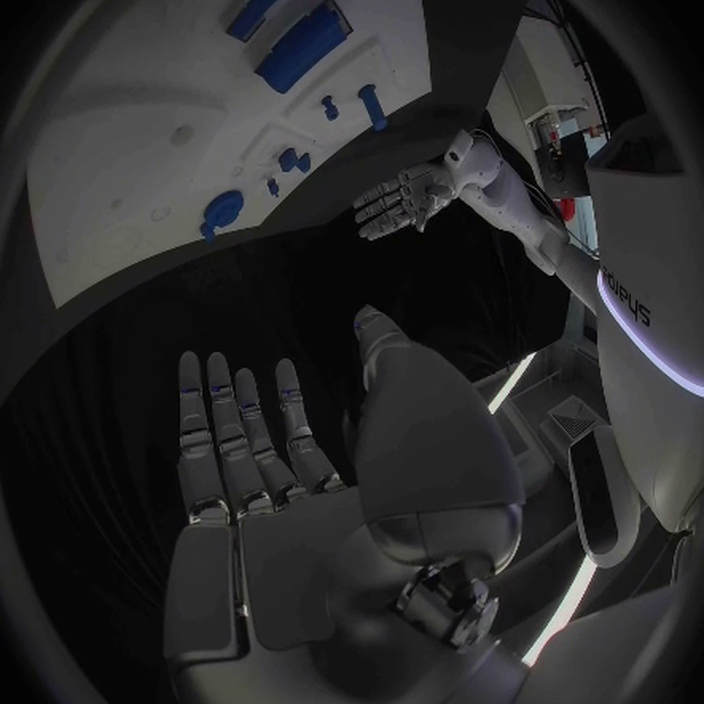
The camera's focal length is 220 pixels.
### What's the distance from my viewpoint to the spot at (504,305)?
1.163 m

### closer one? the spot at (308,209) / the spot at (500,277)
The spot at (308,209)

### Check which of the spot at (518,354) and the spot at (335,137) is farther from the camera.
The spot at (518,354)

